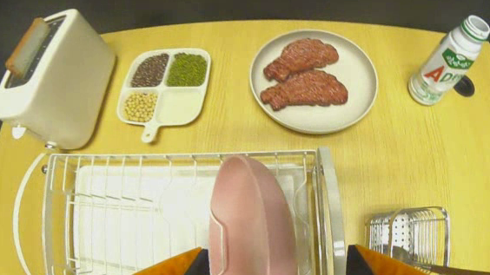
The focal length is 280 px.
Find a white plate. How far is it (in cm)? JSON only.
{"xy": [314, 120], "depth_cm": 41.0}
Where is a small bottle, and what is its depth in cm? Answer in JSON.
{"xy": [450, 61], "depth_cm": 31.7}
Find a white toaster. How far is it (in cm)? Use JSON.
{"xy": [49, 98], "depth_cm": 28.8}
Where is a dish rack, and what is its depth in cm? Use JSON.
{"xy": [125, 202], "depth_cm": 35.8}
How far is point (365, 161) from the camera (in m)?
0.39
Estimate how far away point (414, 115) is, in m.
0.42
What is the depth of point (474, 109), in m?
0.43
